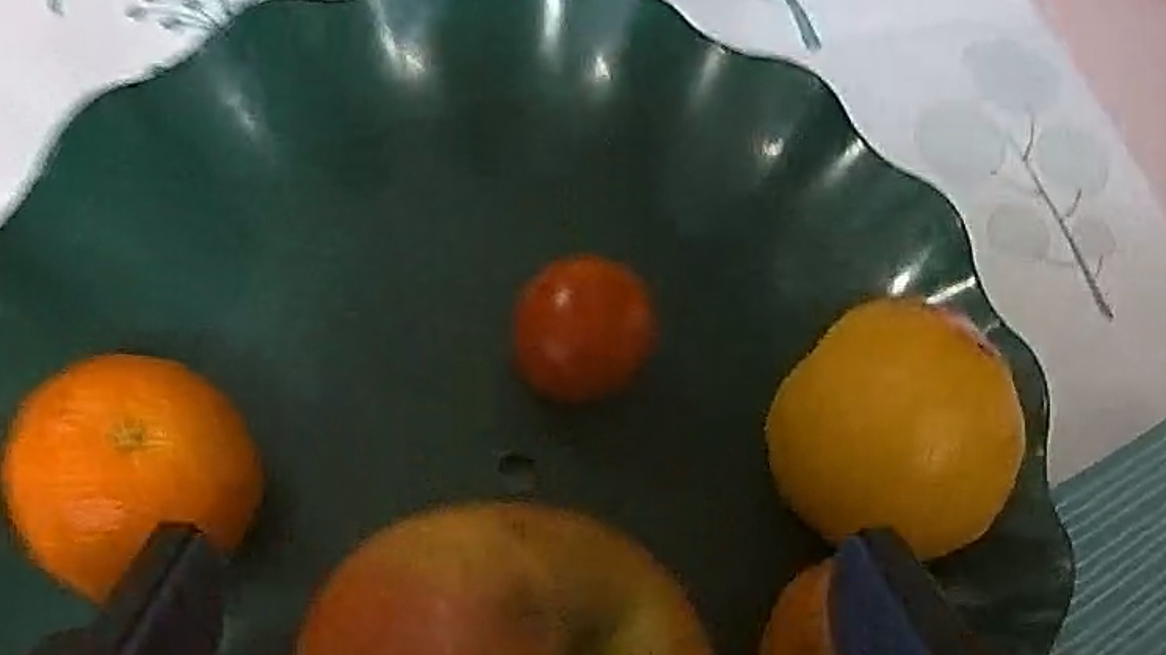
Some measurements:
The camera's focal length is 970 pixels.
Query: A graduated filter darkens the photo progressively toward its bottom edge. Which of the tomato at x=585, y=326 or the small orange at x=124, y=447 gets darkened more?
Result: The small orange.
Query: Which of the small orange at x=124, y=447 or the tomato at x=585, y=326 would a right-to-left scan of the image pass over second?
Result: The small orange.
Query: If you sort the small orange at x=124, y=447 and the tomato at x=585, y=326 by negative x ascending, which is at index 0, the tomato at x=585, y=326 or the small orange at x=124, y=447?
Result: The tomato.
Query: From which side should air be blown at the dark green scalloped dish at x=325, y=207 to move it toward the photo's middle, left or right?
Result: Left.
